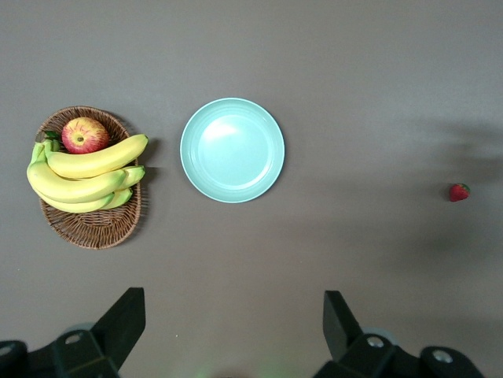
width across the mint-green plate - 8 inches.
